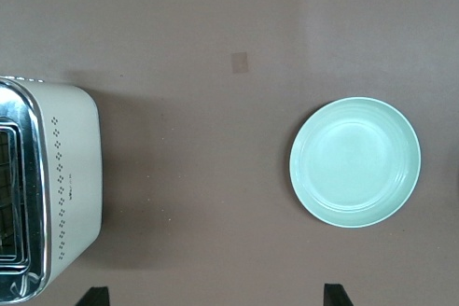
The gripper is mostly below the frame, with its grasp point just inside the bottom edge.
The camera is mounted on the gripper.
<question>Please report the up or down distance, in the wrist camera image, between the gripper's pointing line and the pale green plate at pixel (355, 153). Measure in inches. Answer in a sentence.</question>
<answer>I'd say 1.3 inches up.</answer>
<question>The toaster — how far ahead of the fingertips along the approach axis? Measure in inches. Tell me briefly.</question>
<answer>The toaster: 8.2 inches.</answer>
<question>what's the forward distance to the pale green plate from the fingertips along the approach axis
Measure in inches. Tell me briefly.</question>
<answer>About 15.6 inches, forward only.</answer>
<question>How far laterally do the gripper fingers have to travel to be aligned with the toaster? Measure in inches. Tell me briefly.</question>
<answer>8.5 inches left, approximately.</answer>
<question>Find the left/right offset of the pale green plate relative to the tips of the gripper. Measure in inches. Answer in a sentence.</question>
<answer>My estimate is 7.3 inches right.</answer>
<question>In the end effector frame, what up/down move lines me up with the toaster? Measure in inches. Tell me briefly.</question>
<answer>A correction of 1.7 inches up.</answer>
